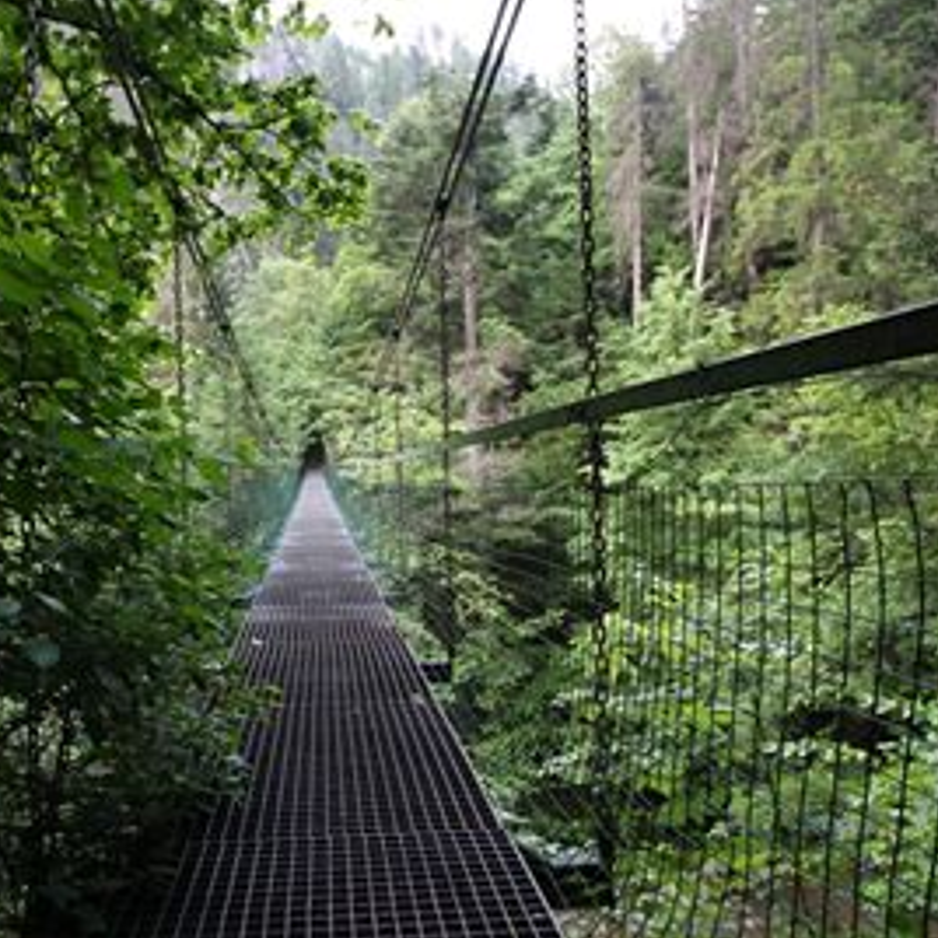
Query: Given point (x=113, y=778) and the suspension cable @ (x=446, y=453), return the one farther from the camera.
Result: suspension cable @ (x=446, y=453)
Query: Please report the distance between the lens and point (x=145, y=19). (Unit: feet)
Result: 13.5
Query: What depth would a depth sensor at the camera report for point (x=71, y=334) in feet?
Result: 7.4
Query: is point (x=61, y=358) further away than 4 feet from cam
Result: yes
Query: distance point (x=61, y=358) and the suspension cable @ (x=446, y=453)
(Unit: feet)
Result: 9.1
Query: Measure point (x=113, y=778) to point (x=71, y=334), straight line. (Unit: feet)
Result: 3.8
